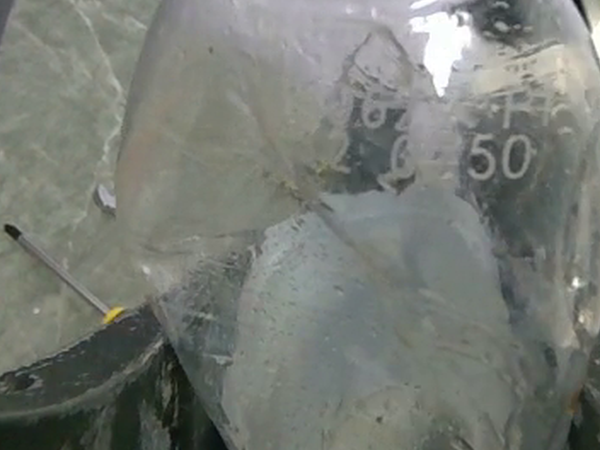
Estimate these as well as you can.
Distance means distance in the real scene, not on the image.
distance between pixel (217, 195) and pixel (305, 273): 12 millimetres
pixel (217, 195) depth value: 79 millimetres
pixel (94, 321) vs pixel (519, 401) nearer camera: Pixel (519, 401)
